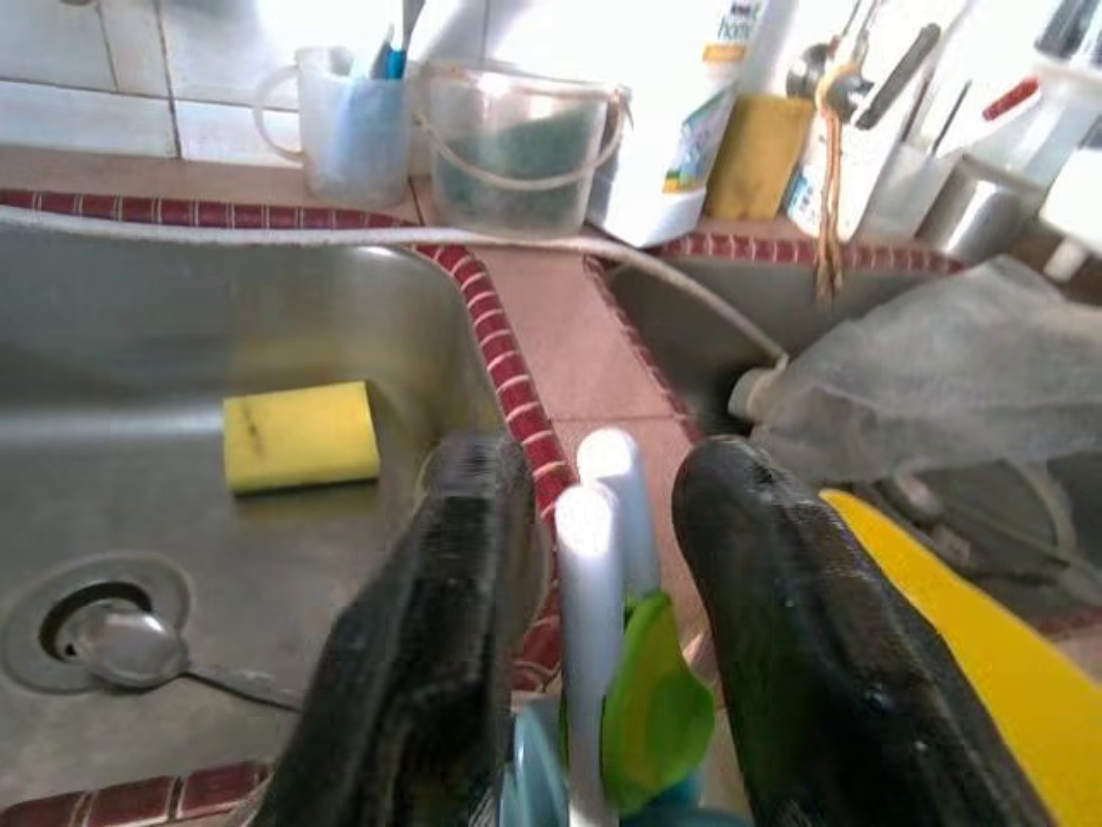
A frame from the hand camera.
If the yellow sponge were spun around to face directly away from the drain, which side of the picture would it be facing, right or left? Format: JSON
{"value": "right"}
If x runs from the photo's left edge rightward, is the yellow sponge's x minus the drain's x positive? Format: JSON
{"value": "yes"}
